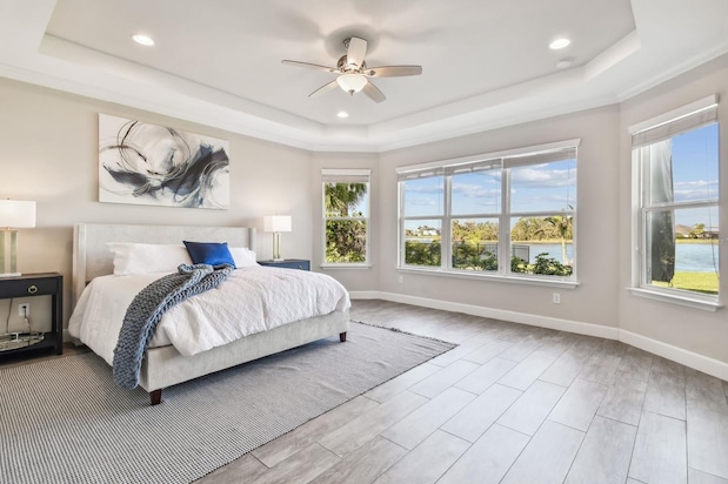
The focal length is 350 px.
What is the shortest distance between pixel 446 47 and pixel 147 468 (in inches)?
140

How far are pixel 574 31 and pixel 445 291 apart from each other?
3.39 m

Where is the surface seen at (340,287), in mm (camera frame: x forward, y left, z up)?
(3478, 230, -447)

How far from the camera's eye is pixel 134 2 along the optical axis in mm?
2515

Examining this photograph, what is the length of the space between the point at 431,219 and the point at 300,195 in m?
2.11

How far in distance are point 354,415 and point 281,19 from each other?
2.87 metres

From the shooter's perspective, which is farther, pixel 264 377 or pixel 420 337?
pixel 420 337

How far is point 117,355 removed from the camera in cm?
226

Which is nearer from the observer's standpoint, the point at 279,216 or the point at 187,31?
the point at 187,31

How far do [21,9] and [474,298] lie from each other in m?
5.12

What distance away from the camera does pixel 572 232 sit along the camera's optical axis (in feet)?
13.2

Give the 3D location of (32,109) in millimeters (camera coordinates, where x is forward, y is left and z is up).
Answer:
(3350, 3137, 1253)

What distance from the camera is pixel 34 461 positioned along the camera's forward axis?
5.54ft

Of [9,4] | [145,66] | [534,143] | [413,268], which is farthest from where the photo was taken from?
[413,268]

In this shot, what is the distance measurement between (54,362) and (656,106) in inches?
230

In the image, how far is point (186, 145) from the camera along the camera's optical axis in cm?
433

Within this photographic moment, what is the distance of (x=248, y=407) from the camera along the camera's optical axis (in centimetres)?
223

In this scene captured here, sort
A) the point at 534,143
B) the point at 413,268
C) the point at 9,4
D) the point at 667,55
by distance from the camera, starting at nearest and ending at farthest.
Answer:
the point at 9,4, the point at 667,55, the point at 534,143, the point at 413,268

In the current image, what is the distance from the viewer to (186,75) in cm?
367

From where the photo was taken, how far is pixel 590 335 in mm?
3811

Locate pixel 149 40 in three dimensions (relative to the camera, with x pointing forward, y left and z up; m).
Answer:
(3.00, 1.82, 1.71)

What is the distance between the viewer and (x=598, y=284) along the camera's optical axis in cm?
381

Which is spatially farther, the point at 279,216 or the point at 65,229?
the point at 279,216
